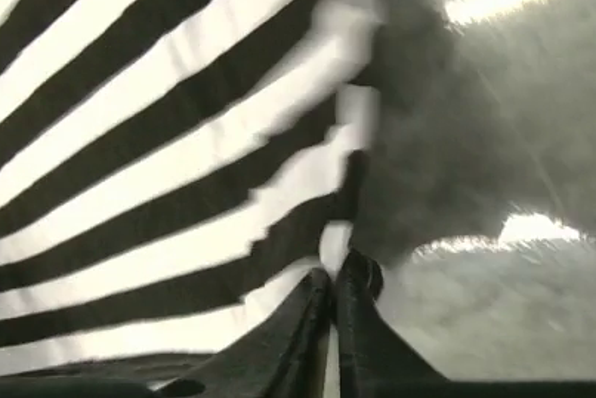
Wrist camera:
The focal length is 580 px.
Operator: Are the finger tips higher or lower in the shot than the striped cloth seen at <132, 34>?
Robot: Lower.
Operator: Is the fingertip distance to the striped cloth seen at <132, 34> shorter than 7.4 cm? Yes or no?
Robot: No.
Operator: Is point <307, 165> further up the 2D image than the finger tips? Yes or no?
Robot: Yes.
